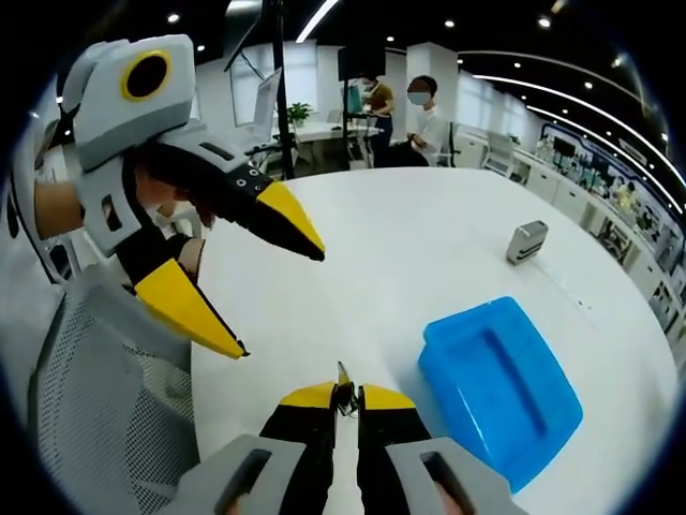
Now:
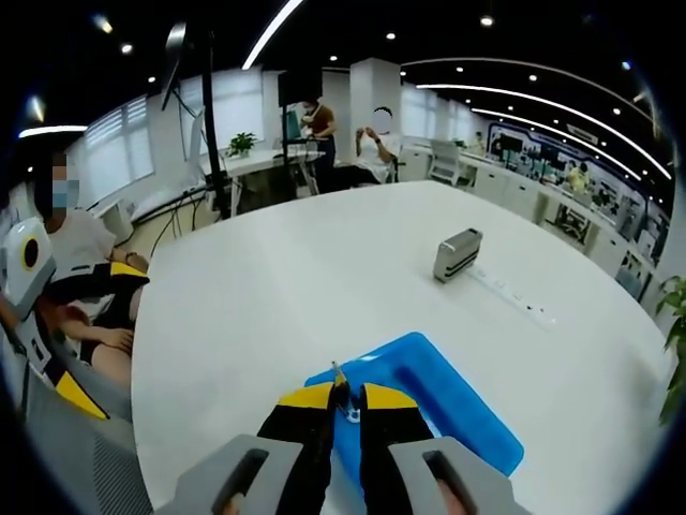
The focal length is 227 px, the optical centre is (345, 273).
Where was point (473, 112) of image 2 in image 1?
[528, 109]
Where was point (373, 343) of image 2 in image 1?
[461, 307]
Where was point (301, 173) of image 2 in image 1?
[358, 147]
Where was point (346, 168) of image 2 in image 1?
[401, 148]
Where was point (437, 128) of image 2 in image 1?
[492, 120]
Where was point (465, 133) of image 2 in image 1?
[519, 130]
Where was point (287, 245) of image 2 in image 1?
[368, 208]
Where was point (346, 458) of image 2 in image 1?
[444, 411]
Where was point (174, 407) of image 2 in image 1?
[248, 356]
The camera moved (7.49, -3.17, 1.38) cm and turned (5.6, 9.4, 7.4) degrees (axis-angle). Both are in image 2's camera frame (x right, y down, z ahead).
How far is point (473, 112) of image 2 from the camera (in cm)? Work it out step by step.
Same point in image 1: (528, 109)
Lens distortion: too large to triangulate
Depth by eye ≈ 419.3 cm
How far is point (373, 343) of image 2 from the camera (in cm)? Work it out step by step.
Same point in image 1: (461, 307)
Lens distortion: too large to triangulate
Depth by eye ≈ 26.1 cm
